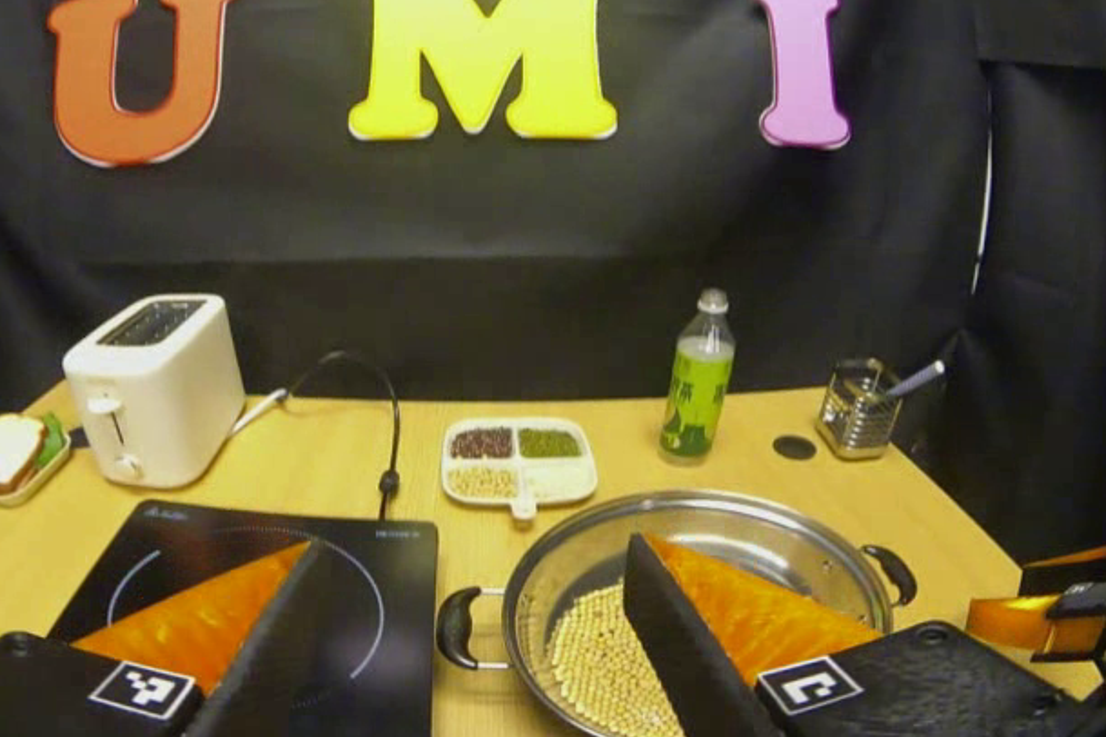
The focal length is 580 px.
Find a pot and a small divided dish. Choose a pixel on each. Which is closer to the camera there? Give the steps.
Pot: at (738, 527), depth ≈ 37.3 cm
Small divided dish: at (513, 454), depth ≈ 56.1 cm
Depths: 37.3 < 56.1
Closer: pot
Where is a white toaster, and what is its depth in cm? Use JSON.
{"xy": [149, 363], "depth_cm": 45.4}
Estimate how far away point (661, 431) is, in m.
0.552
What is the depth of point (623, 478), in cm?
52.9
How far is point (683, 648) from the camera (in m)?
0.095
